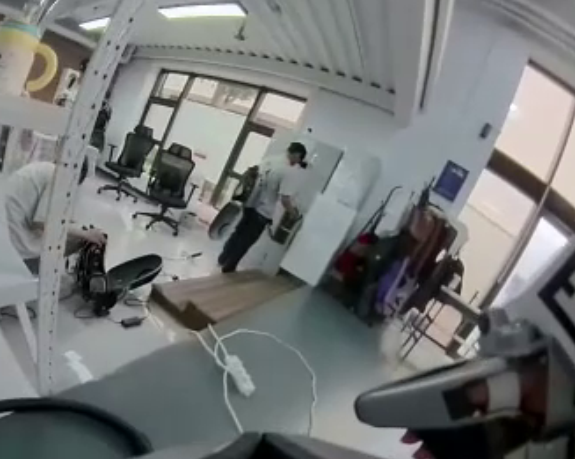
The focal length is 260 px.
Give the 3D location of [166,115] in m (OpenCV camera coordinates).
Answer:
(-2.274, -2.336, 4.929)

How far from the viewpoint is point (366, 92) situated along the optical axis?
3494mm

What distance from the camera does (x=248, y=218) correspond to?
2.773 metres

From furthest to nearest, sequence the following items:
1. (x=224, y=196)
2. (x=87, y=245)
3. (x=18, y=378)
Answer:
(x=224, y=196) → (x=87, y=245) → (x=18, y=378)

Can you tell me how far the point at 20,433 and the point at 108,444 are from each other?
9.38 inches

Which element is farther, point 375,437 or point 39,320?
point 375,437

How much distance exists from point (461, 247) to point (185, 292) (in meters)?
2.993

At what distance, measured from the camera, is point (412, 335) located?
2856 mm

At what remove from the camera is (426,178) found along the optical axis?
3.223 metres

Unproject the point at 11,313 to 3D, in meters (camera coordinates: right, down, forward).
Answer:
(-1.412, 0.336, 0.895)

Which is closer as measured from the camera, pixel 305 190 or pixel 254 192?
pixel 254 192

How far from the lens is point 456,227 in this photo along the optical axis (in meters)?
2.888

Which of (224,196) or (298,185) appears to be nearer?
(298,185)

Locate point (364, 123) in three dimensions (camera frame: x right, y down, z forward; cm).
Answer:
(100.6, -139.8, 351.9)

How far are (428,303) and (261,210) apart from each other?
7.198 feet

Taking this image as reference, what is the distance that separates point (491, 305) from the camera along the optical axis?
10.086 ft

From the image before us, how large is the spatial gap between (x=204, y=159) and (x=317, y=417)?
3963 mm

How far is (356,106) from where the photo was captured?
3572 millimetres

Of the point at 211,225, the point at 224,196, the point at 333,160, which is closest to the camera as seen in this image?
the point at 211,225

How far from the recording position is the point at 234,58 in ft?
13.651

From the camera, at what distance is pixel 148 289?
1.830 meters

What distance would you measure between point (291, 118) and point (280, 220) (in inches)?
71.07

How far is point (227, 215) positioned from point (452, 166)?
2.746m
